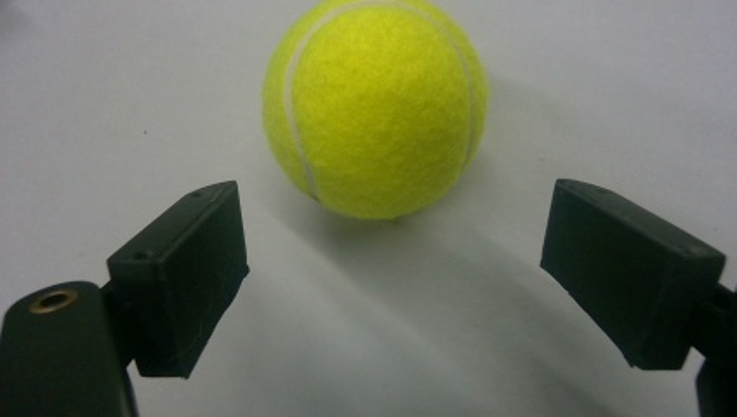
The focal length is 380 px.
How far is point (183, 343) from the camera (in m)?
0.069
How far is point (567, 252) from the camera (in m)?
0.088
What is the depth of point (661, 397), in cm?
9.8
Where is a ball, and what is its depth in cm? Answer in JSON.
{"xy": [374, 106], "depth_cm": 8.3}
